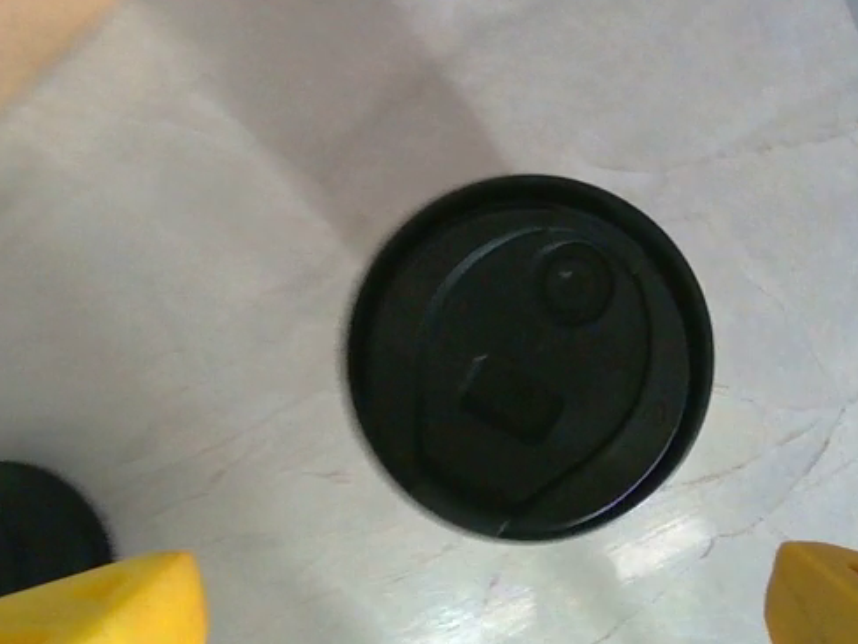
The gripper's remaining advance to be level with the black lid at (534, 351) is 2.5 in.
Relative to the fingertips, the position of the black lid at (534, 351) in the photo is higher.
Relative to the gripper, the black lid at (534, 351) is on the right.
